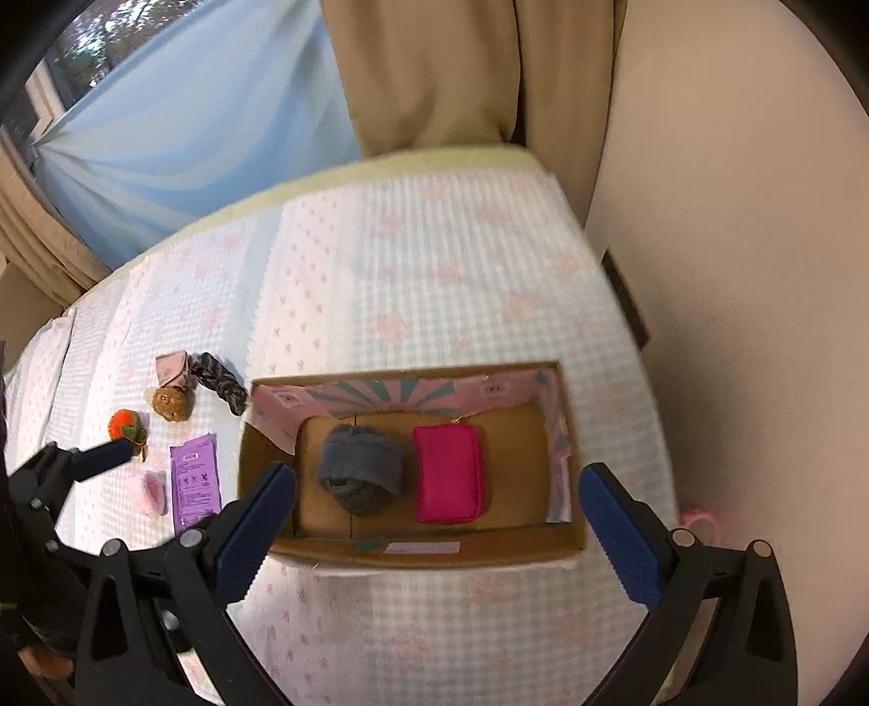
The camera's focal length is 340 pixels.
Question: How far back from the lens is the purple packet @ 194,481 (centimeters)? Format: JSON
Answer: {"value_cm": 38.2}

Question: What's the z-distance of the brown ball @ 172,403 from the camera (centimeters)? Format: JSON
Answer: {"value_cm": 40.3}

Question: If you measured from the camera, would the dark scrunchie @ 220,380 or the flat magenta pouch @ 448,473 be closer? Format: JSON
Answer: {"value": "flat magenta pouch"}

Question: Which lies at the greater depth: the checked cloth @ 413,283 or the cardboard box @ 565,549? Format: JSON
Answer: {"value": "checked cloth"}

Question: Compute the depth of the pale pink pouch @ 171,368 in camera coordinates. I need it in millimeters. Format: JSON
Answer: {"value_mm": 424}

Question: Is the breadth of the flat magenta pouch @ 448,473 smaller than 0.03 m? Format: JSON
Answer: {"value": false}

